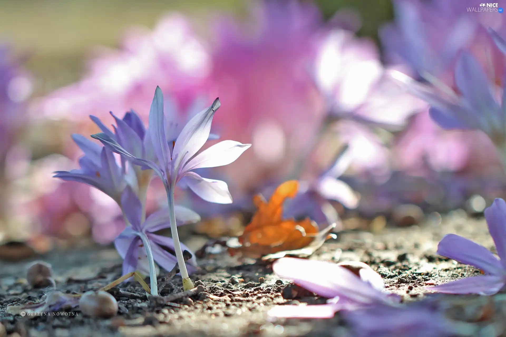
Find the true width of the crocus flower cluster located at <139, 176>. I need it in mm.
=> About 85 millimeters.
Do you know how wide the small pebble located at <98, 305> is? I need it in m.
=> Maybe 0.012 meters.
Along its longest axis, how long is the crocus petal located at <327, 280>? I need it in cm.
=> 5.0 centimeters, roughly.
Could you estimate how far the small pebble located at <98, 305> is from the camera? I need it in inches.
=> Roughly 14.0 inches from the viewpoint.
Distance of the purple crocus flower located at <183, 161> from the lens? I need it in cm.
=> Maybe 37.2 centimeters.
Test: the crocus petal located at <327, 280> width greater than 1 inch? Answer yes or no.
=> no
